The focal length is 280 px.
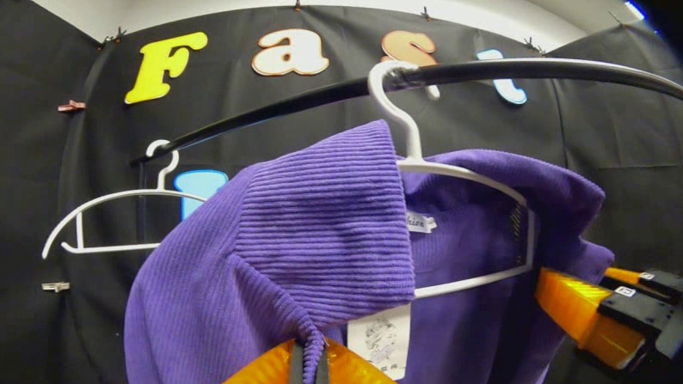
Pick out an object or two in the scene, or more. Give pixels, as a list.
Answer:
- white hanger (444, 169)

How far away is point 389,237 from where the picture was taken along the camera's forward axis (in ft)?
0.413

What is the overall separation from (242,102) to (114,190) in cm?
50.4

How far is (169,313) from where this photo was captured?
0.386 ft

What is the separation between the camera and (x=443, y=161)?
197 millimetres

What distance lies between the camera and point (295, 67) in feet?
2.482

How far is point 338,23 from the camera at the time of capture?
80.5 cm

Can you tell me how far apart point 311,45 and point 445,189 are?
0.799 metres

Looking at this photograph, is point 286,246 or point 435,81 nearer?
point 286,246

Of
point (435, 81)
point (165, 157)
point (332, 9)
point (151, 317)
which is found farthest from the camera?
point (332, 9)

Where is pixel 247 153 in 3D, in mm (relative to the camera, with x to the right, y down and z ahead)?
(-254, -124, 713)

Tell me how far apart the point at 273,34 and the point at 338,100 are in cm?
78.8

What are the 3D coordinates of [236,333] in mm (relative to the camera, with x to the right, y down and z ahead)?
(-52, 82, 115)

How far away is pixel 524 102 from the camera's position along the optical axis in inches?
32.60

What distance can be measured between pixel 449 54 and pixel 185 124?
0.936 metres

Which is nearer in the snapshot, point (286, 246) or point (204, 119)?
point (286, 246)

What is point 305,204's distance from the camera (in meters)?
0.132

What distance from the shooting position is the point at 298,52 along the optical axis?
2.513 ft
